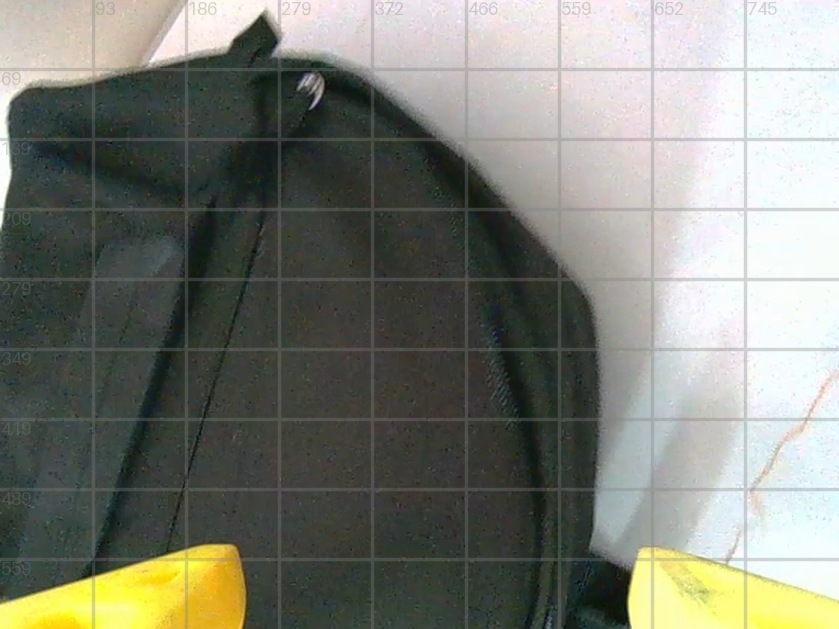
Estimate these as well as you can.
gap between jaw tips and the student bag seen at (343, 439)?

roughly 13.8 cm

